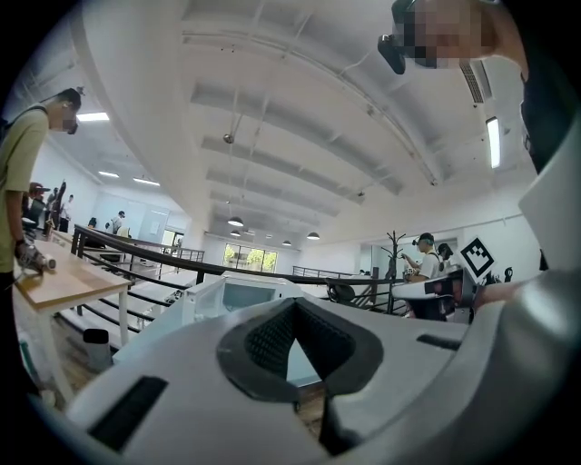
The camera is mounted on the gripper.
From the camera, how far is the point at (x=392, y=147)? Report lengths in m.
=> It's roughly 2.33 meters from the lens.
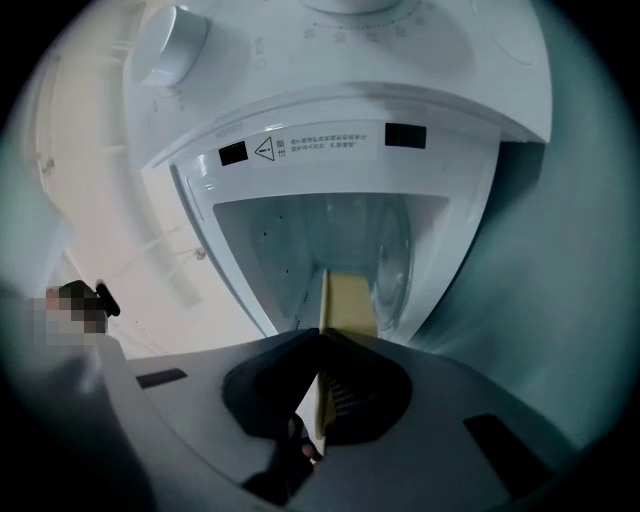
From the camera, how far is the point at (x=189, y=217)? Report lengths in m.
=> It's roughly 0.11 meters from the lens.
